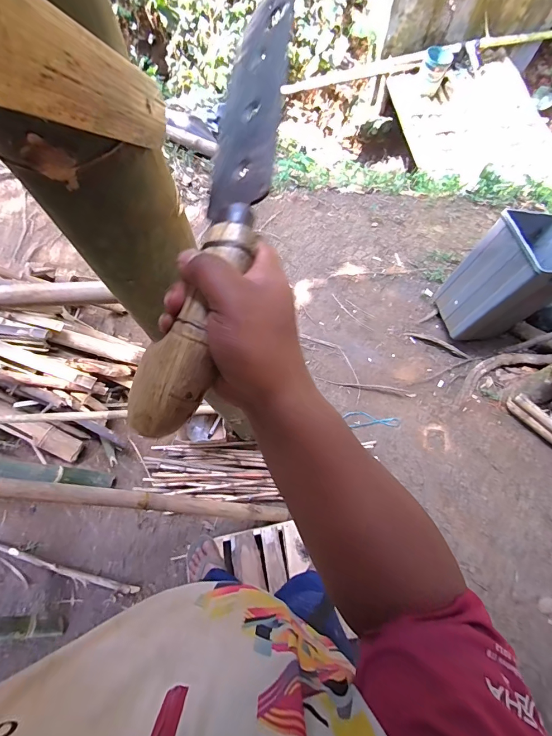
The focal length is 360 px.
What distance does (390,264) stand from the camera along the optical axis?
1959 mm

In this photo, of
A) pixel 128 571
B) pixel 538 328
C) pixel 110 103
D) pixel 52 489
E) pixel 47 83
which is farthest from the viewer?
pixel 538 328

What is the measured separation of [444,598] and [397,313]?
5.732ft

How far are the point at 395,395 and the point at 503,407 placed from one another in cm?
47.1

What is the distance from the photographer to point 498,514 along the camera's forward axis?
1.514 metres

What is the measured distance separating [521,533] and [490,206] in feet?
6.332

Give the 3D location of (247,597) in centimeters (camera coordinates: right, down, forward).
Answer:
(-2.9, 23.8, 39.1)

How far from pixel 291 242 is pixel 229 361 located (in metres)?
1.947

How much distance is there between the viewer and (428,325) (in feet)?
6.000

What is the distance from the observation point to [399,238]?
208.8cm

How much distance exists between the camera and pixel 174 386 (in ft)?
0.787

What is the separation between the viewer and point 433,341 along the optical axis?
1.803 meters

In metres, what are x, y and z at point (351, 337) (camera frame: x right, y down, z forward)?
(0.385, -0.159, 1.812)

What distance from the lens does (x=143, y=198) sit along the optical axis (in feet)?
1.013

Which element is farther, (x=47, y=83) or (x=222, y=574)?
(x=222, y=574)

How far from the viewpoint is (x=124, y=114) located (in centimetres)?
21.9

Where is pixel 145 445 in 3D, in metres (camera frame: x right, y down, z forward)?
(-0.559, 0.331, 1.613)

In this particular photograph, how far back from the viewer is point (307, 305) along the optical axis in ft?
6.139

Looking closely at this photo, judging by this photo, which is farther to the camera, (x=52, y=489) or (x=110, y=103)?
(x=52, y=489)

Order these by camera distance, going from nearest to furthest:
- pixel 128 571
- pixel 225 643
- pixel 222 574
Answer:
pixel 225 643 < pixel 222 574 < pixel 128 571

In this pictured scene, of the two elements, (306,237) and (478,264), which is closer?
(478,264)

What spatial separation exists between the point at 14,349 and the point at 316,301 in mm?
1308

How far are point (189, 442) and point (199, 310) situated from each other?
4.501 feet
